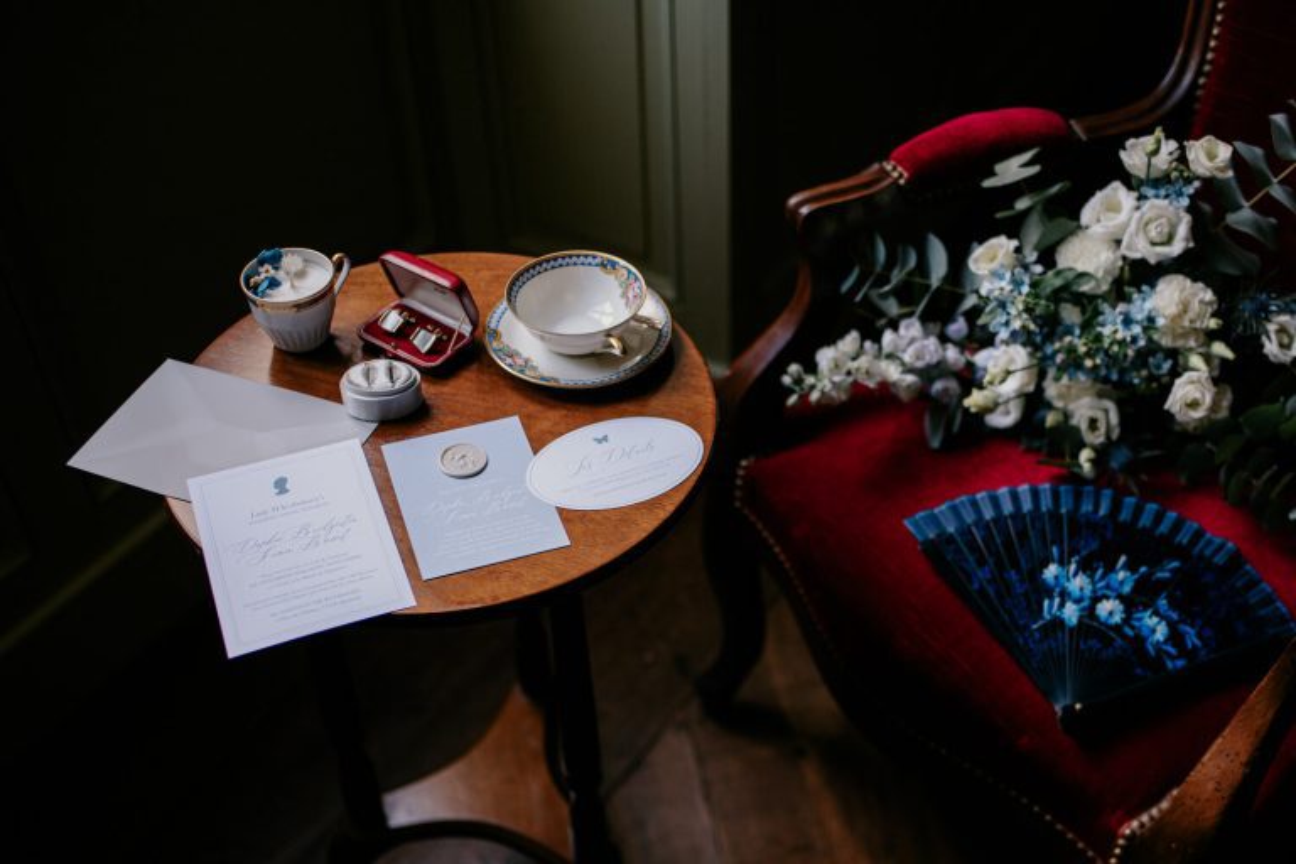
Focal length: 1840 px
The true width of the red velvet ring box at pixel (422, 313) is 0.1 m.
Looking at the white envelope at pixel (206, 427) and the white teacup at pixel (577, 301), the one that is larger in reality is the white envelope.
